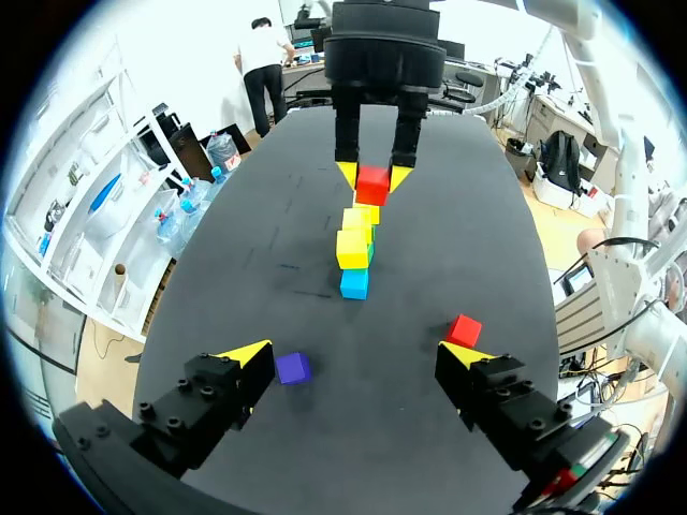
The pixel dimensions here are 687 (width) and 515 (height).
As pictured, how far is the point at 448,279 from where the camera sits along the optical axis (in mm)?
290

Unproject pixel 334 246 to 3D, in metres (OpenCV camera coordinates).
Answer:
(-0.029, -0.024, 0.336)

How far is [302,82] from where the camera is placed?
2.380 meters

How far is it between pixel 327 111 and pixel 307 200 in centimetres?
46.8

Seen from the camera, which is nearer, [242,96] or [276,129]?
[276,129]

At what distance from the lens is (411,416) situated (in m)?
0.206

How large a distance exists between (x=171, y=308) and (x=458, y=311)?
466mm

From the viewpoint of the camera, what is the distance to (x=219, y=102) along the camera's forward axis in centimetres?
173.6

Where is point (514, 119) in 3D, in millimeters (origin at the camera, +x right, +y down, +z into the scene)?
(1828, -1623, 1688)

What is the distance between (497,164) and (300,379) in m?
0.571

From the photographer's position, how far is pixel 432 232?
1.091ft

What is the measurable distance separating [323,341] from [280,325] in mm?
62

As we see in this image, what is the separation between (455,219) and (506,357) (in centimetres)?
31.0

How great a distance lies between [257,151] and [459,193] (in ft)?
1.724

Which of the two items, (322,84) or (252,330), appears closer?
(252,330)

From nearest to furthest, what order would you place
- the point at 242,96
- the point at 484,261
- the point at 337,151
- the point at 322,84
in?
the point at 337,151 < the point at 484,261 < the point at 242,96 < the point at 322,84

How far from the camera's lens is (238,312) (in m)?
0.292

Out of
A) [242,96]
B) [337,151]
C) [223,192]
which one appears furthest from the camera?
[242,96]

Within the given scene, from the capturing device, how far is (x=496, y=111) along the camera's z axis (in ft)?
5.678

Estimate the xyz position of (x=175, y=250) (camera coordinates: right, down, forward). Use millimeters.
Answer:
(-1080, -72, 1057)

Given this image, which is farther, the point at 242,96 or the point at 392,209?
the point at 242,96

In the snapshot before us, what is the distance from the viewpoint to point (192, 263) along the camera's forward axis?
350 millimetres

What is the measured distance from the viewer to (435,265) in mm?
303
